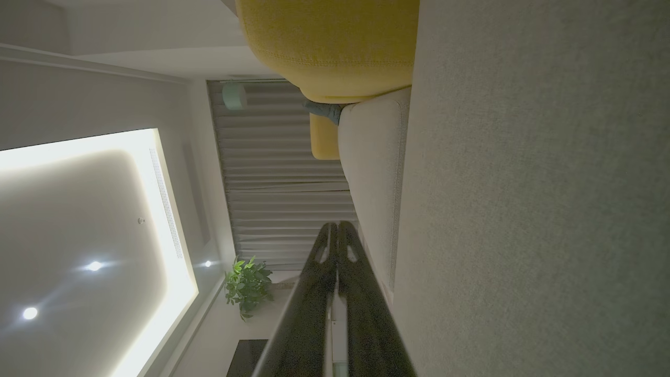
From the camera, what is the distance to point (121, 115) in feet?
7.843

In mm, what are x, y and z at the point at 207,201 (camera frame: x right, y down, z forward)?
(-1989, -129, 3996)

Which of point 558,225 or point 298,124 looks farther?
point 298,124

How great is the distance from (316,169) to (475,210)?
150.07 inches

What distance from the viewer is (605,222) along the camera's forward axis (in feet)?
0.360

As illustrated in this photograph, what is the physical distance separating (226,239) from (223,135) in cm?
166.1

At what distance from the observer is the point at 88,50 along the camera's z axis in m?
1.581

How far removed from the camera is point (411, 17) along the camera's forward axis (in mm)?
445

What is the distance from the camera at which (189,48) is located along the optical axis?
1.633 meters

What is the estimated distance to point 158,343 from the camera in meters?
2.737

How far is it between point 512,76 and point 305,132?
3.767 meters

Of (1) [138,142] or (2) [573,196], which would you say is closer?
(2) [573,196]

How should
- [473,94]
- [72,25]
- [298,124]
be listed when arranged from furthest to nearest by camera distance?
[298,124]
[72,25]
[473,94]

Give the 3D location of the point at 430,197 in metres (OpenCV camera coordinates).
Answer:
(0.105, -0.013, 0.285)

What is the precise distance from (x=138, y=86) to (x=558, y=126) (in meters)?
3.504

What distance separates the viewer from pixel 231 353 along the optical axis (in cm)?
298.5

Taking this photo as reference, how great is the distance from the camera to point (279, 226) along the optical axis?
13.964 ft

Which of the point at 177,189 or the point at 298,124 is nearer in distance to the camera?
the point at 177,189

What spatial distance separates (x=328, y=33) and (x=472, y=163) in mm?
394

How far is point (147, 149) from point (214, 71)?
1098 mm

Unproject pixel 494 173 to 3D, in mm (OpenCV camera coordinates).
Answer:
(111, -26, 178)

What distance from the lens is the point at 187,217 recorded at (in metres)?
3.480

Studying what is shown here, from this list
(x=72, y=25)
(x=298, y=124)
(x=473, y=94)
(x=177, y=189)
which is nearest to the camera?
(x=473, y=94)
